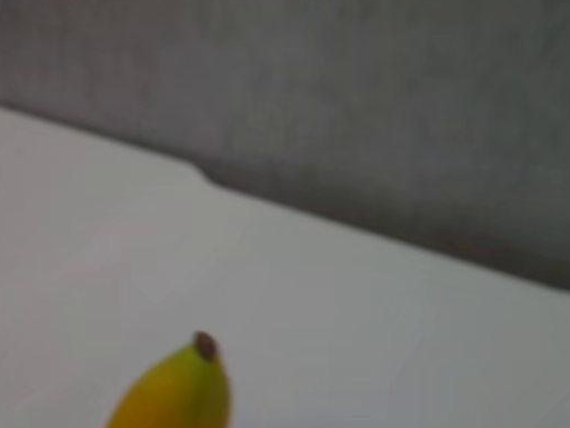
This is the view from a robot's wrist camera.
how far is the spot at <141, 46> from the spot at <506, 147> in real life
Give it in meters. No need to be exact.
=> 0.34 m.
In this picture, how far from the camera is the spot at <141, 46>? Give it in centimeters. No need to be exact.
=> 62 cm.
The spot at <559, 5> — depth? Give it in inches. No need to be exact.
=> 17 in.
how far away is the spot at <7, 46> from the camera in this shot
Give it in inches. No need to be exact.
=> 28 in.
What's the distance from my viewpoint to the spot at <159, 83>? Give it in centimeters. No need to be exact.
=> 64 cm.
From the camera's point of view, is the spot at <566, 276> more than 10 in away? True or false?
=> True.
